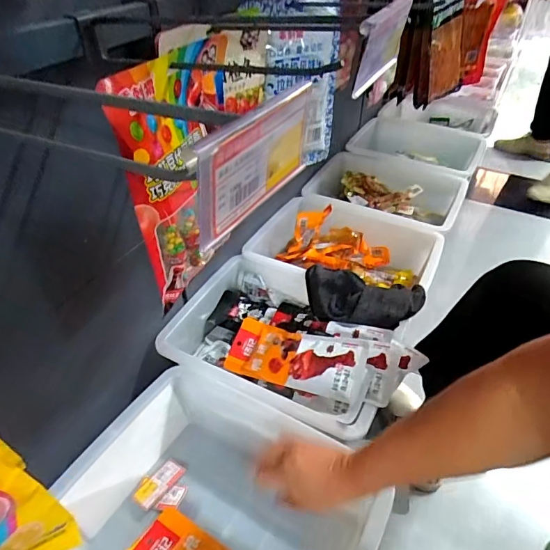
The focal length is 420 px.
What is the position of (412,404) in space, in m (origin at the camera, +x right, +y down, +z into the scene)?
(0.259, 0.244, 0.787)

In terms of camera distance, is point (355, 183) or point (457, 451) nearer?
point (457, 451)

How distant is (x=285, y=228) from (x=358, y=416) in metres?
0.541

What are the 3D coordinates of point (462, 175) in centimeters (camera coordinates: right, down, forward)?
(48.4, -25.6, 107.8)

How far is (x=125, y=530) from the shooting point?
564 millimetres

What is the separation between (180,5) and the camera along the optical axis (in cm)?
50.2

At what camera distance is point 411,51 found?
881mm

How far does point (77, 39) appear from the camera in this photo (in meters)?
0.384

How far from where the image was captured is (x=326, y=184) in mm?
1197

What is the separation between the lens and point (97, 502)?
577 millimetres

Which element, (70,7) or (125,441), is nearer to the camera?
(70,7)

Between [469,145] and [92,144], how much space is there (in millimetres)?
1197

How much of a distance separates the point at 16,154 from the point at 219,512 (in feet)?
1.695

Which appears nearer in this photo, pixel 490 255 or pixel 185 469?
pixel 185 469

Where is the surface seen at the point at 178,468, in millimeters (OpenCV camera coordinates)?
(-143, 286, 618)

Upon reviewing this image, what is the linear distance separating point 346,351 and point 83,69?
0.474m

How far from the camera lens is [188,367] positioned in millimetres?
641

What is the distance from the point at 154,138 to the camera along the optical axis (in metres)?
0.370

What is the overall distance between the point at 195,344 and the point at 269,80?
0.461 metres

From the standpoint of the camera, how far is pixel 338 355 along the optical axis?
0.615 m

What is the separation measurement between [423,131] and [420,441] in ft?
3.729

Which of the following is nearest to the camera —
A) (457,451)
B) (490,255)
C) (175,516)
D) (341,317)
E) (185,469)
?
(457,451)

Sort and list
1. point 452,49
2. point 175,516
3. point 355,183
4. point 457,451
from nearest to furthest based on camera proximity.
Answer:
point 457,451, point 175,516, point 452,49, point 355,183
